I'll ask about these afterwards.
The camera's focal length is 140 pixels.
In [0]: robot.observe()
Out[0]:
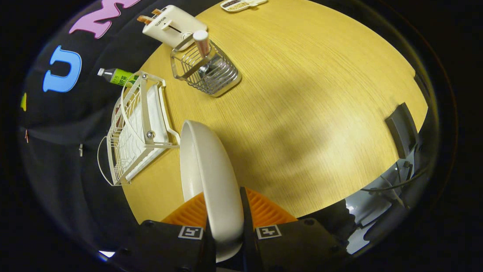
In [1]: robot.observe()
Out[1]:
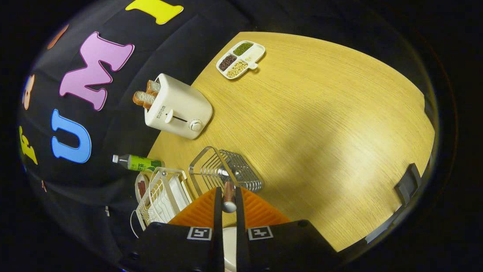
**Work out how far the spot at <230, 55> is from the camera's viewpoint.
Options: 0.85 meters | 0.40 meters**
0.40 meters

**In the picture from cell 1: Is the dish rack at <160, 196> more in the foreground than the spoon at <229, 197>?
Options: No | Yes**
No

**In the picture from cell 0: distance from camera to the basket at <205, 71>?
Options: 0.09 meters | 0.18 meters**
0.18 meters

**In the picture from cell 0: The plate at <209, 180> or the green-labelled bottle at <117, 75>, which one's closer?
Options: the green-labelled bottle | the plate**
the plate

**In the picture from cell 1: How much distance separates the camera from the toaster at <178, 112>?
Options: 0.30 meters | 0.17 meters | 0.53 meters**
0.30 meters

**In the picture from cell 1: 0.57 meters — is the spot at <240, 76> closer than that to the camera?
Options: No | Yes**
Yes

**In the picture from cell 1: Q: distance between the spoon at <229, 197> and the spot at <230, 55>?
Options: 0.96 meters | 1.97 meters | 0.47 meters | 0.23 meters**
0.47 meters

